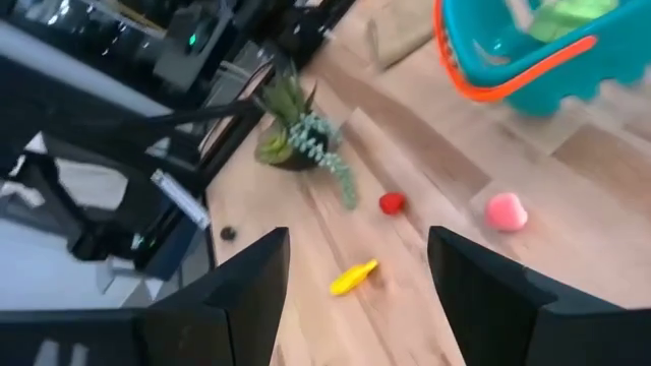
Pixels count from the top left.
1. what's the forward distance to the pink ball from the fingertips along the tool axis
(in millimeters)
Around 137 millimetres to go.
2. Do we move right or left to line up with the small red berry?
I'd say right.
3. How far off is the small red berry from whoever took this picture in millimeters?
349 millimetres from the camera.
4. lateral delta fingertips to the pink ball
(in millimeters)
I'd say 127 millimetres to the right.
